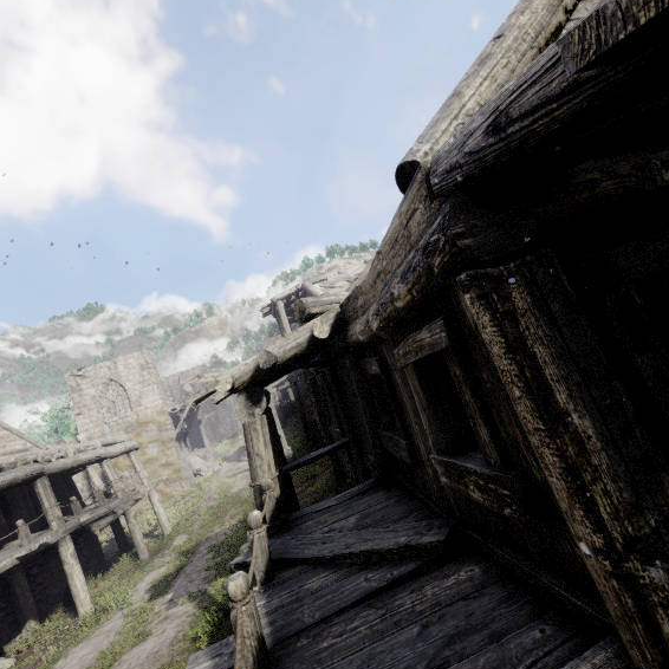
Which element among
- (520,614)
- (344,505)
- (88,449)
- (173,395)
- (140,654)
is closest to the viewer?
(520,614)

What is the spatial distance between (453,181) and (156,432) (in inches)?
1207

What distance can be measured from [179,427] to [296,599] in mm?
28256

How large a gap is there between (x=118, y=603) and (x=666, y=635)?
13.5 meters

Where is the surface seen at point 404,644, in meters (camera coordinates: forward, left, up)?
(2.82, -0.50, -2.25)

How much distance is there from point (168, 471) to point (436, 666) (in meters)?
29.5

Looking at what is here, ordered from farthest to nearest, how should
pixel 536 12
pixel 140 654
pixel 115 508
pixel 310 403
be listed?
pixel 310 403 → pixel 115 508 → pixel 140 654 → pixel 536 12

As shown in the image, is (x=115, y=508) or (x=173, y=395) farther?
(x=173, y=395)

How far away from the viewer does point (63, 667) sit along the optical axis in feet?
28.1

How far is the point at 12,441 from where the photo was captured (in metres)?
15.0

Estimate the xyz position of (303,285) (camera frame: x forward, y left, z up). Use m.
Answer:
(25.19, 2.13, 3.32)

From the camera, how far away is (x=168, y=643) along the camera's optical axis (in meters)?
7.90

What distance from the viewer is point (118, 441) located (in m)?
18.9

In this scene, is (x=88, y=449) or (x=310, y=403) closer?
(x=88, y=449)

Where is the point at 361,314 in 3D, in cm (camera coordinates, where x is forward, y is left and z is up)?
(539, -37, 28)

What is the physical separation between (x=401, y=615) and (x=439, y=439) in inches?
57.1

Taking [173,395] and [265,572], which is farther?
[173,395]

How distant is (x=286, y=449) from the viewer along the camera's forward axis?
23.6m

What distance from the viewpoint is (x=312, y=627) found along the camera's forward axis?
11.2 feet

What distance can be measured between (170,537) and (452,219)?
1918 centimetres

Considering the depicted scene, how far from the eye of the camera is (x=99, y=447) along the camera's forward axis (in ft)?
55.1

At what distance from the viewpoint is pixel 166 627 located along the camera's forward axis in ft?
28.6

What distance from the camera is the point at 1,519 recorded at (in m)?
12.5
